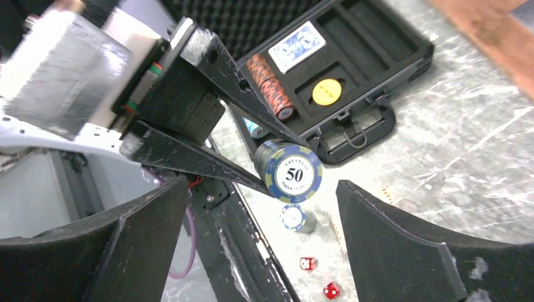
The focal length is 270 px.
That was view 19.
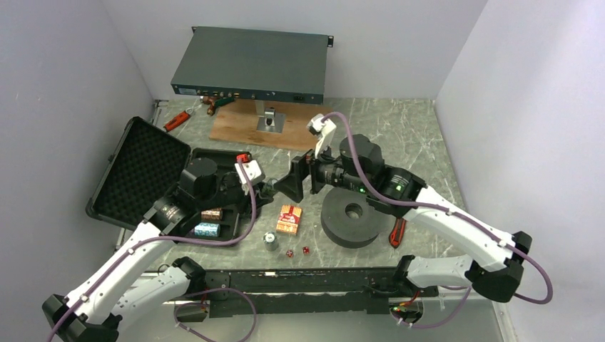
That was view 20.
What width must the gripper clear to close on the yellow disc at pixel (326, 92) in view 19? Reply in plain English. The breadth of the yellow disc at pixel (326, 92) in view 19 is about 1.9in.
